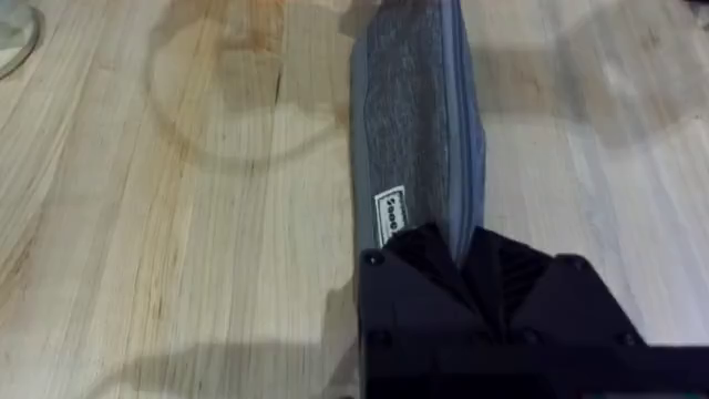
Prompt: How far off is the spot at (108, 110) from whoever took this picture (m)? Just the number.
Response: 0.28

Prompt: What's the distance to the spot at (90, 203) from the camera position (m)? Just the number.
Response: 0.26

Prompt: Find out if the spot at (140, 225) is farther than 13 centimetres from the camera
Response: yes

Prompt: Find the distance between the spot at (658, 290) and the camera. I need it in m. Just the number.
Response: 0.27

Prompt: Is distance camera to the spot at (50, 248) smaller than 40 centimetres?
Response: yes

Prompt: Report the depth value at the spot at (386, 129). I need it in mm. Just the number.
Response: 232

